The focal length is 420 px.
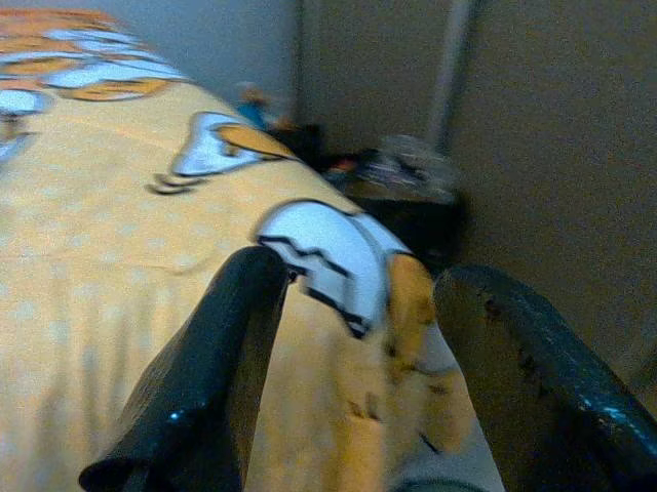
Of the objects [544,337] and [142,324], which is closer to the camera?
[544,337]

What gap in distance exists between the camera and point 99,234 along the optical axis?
0.973 ft

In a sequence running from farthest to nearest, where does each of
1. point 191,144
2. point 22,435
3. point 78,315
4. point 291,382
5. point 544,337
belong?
1. point 191,144
2. point 291,382
3. point 78,315
4. point 22,435
5. point 544,337

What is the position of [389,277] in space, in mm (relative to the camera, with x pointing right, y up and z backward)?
(53, -29, -358)

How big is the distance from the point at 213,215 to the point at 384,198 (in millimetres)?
739

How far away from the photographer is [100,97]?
0.517 metres

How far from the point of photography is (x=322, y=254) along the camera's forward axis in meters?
0.322

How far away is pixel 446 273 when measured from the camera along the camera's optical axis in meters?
0.104

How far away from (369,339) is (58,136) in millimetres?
359

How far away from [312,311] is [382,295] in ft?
0.223

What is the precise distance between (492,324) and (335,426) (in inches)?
11.23

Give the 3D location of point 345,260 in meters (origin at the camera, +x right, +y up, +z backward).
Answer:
(0.014, -0.014, -0.329)

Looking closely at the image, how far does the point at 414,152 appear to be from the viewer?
1.079m

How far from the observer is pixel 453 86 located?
3.433ft

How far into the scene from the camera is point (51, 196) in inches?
12.81

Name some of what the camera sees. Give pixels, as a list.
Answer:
- tall dark panel (554, 132)

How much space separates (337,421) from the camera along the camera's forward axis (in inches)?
13.02

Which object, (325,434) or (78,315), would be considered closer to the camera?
(78,315)
